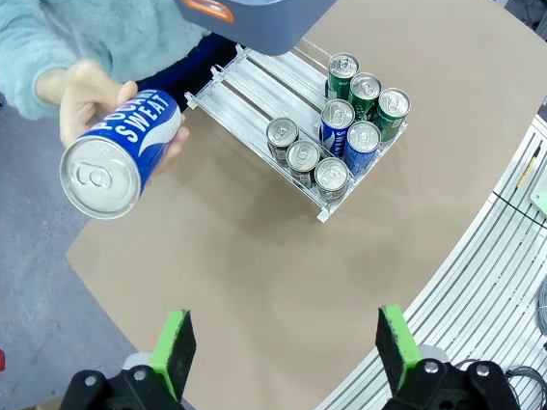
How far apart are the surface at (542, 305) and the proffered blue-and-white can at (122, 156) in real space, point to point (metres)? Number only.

0.903

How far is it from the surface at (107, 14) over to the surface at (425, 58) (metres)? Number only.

0.645

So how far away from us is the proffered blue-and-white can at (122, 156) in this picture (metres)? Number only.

0.224

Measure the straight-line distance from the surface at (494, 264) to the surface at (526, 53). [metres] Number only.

0.531

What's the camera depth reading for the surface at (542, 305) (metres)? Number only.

0.636

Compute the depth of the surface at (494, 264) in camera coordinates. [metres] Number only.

0.687

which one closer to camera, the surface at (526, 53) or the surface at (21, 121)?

surface at (526, 53)

